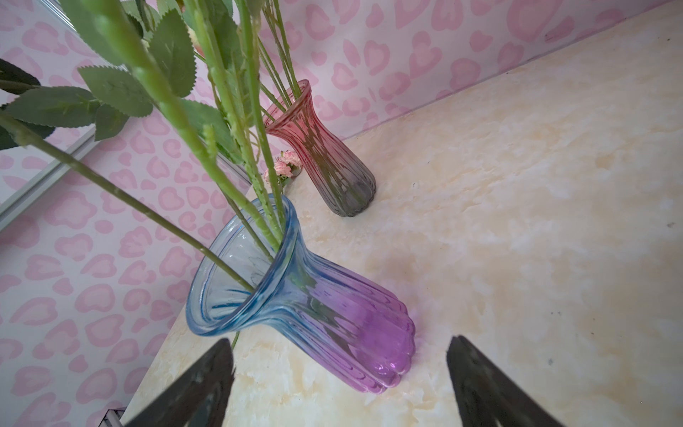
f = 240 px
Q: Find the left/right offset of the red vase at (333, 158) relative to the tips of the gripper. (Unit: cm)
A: left by 0.6
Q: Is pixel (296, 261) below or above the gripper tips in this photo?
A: Above
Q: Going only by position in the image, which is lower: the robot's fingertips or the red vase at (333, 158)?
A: The robot's fingertips
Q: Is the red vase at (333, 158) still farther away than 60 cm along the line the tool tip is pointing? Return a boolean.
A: False
